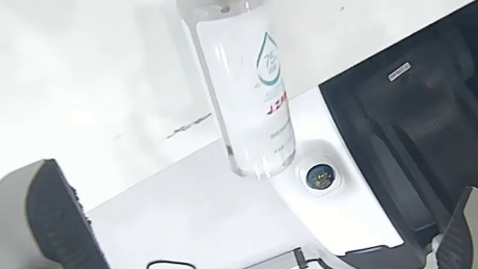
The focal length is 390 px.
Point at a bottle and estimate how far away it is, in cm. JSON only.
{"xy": [221, 2], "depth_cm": 15.2}
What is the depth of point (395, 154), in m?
0.712
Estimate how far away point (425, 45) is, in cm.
68.0
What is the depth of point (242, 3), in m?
0.153
